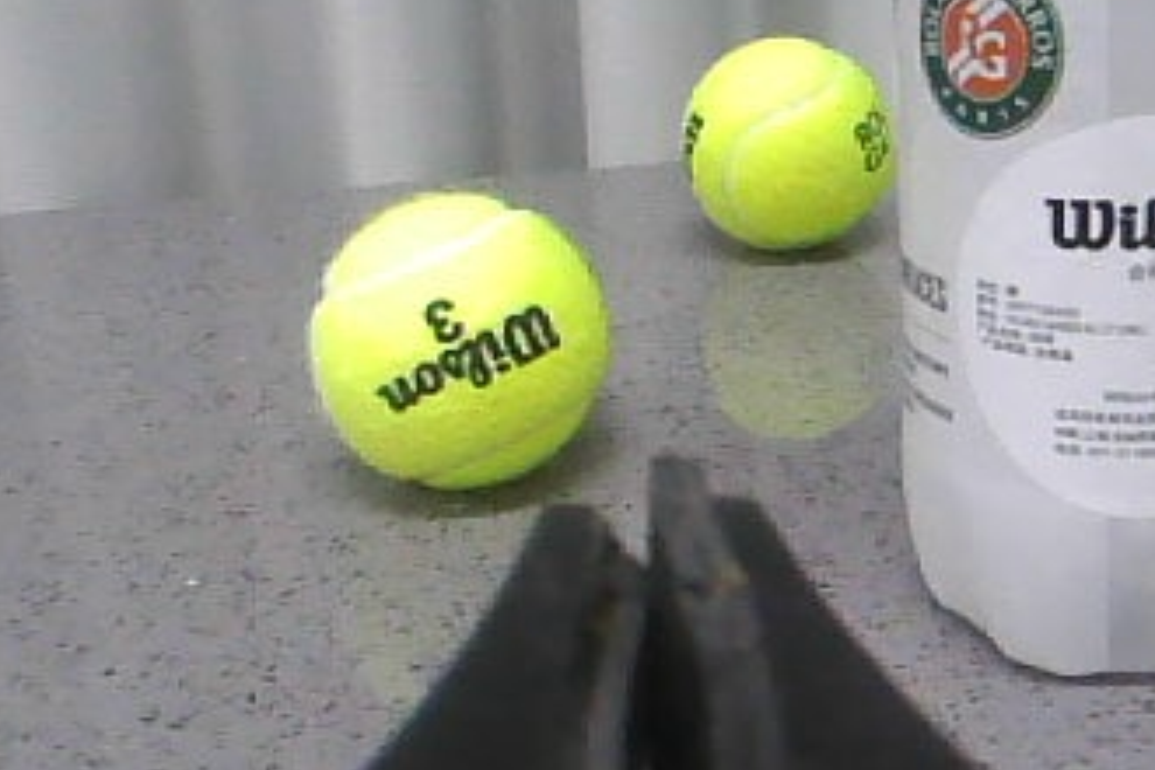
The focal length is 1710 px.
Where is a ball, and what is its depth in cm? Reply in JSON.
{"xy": [456, 341], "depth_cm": 36.7}
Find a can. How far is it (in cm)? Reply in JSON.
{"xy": [1118, 57], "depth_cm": 26.8}
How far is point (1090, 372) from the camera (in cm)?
28.3
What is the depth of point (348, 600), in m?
0.352
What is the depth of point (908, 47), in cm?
29.3
